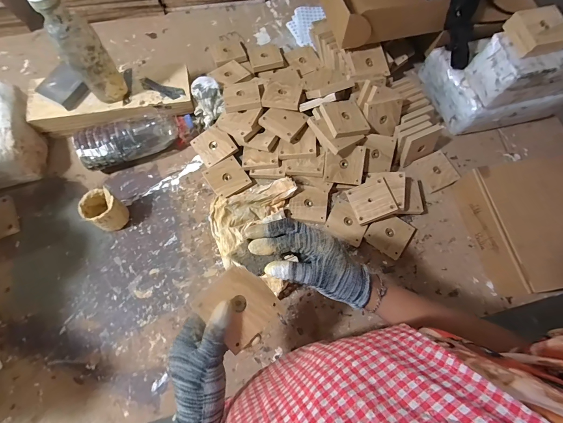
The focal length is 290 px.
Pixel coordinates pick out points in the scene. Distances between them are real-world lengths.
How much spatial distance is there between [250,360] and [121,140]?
1.647ft

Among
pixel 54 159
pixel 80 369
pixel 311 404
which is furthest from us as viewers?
pixel 54 159

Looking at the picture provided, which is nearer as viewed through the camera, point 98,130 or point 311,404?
point 311,404

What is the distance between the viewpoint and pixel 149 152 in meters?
0.638

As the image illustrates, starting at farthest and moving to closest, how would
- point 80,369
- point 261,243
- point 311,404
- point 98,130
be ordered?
point 98,130 > point 80,369 > point 261,243 > point 311,404

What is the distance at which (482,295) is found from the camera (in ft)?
1.923

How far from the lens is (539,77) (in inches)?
22.50

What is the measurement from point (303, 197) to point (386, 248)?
20.8 centimetres

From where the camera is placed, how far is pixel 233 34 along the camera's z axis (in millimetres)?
805

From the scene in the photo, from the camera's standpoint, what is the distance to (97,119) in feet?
2.063

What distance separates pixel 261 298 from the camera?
362 millimetres

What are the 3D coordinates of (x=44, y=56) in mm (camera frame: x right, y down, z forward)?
(-597, -390, 727)

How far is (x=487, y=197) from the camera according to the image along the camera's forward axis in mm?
580

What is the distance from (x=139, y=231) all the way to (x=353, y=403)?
1.778 feet

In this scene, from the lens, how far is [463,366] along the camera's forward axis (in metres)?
0.210

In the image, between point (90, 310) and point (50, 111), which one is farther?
point (50, 111)

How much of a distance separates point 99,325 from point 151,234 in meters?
0.186

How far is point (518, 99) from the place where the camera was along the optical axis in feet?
2.150

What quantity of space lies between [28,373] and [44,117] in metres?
0.489

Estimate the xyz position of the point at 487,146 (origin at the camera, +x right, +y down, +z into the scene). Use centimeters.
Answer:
(51.9, -16.5, 72.7)

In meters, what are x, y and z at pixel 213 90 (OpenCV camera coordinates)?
(-0.154, -0.274, 0.651)

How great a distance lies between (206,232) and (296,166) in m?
0.240
